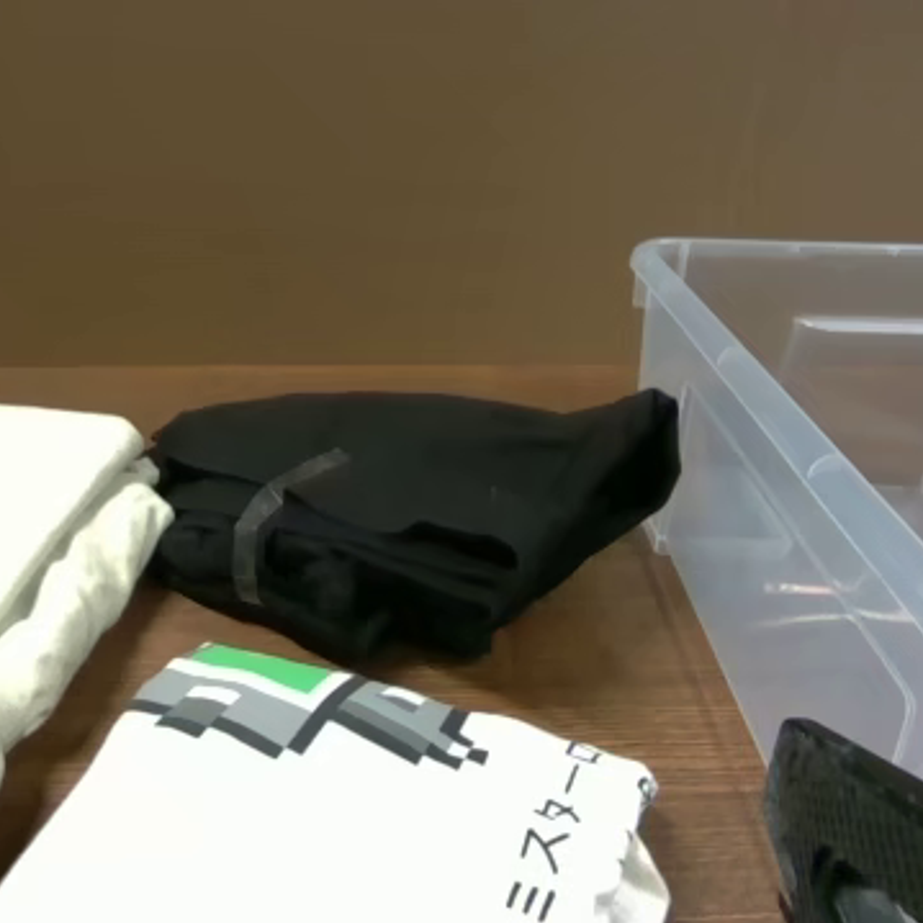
The forward distance from the fingertips along the approach axis to the white shirt @ 345,798 is 11 cm.
